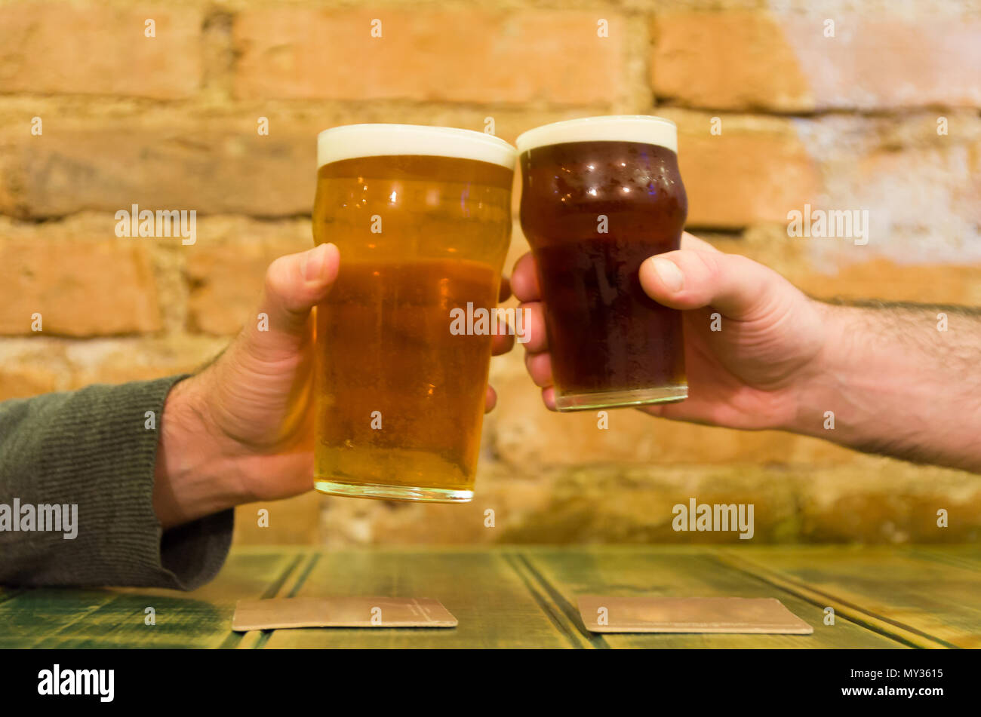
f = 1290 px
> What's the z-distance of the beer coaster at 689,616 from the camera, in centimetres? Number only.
51.9
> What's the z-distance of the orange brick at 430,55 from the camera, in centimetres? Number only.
77.7
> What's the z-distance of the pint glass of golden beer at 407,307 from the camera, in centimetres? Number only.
52.2
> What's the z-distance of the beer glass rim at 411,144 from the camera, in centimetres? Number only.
52.1
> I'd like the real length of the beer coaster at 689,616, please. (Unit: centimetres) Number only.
9.4
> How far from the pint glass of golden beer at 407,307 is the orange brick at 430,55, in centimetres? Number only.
30.2
